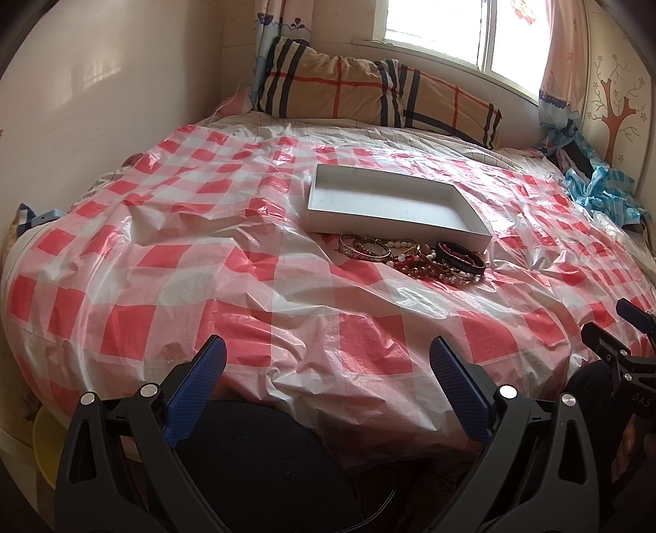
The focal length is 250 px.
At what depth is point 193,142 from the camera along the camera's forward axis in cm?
57.9

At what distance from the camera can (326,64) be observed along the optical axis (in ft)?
2.698

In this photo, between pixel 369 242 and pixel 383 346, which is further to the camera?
pixel 369 242

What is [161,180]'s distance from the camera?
41.8 centimetres

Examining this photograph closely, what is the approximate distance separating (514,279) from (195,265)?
0.410 m

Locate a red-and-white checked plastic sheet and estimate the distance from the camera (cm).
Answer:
(205, 263), 23.8 cm

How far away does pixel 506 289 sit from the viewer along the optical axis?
0.870 feet

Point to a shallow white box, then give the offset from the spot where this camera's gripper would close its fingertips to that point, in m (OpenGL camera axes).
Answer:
(394, 205), offset (0.121, 0.143, -0.300)

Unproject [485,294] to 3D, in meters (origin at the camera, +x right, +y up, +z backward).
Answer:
(0.197, -0.035, -0.267)

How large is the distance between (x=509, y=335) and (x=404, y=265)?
0.496 feet

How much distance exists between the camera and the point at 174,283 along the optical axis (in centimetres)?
21.0

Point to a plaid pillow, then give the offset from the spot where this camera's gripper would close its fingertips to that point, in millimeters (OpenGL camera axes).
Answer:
(369, 92), offset (182, 762, -737)

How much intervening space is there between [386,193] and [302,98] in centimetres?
71.6

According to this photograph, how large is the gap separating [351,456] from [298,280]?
169mm

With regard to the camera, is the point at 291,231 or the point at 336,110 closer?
the point at 291,231

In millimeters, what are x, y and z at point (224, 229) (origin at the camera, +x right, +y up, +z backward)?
(-129, 47, -300)

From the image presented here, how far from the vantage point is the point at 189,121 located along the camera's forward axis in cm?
82.4

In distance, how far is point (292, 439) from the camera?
5.05 inches

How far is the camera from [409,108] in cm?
93.2
